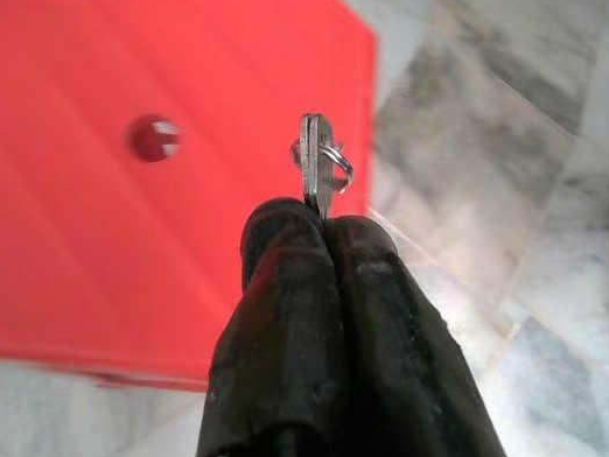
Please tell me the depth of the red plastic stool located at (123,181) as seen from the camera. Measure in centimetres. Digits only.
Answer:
26.8
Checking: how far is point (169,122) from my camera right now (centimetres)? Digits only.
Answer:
28.1
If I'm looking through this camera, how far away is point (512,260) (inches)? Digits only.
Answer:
28.3
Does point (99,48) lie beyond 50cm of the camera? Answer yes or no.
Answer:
no
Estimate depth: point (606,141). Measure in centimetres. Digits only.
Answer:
80.9
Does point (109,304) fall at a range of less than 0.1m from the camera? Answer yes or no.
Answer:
no
